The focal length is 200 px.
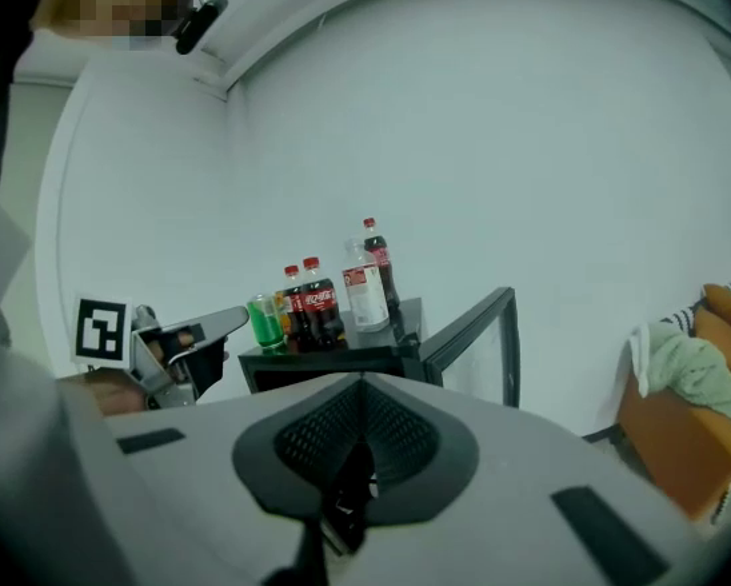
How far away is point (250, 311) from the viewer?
40.9 centimetres

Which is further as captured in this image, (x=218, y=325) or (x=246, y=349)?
(x=246, y=349)

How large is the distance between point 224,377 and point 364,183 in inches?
44.48

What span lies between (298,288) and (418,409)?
1.226 ft

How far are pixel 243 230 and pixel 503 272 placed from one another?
134.4 cm

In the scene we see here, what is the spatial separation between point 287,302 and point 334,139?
2.770 ft

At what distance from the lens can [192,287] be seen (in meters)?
0.783

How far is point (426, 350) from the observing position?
0.252m

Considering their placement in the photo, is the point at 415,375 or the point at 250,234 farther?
the point at 250,234

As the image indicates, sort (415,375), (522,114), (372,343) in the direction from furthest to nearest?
(522,114), (372,343), (415,375)

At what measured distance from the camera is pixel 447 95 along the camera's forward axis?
0.582 metres

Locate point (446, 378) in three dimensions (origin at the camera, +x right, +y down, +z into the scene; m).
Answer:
(0.111, 0.120, 0.260)

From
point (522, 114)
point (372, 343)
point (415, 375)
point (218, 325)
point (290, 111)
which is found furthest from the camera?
point (290, 111)

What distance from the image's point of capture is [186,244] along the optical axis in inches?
30.09

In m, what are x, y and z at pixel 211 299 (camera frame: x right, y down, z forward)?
(-0.760, 0.044, 0.860)

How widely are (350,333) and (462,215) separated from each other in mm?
617

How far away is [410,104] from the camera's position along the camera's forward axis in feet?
2.124

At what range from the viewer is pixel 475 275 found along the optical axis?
0.716 meters

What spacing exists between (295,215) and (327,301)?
0.763 meters

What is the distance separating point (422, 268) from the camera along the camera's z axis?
0.784 meters

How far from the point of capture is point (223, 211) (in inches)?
37.62

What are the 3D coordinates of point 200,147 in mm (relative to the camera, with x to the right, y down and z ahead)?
(-975, -831, 808)
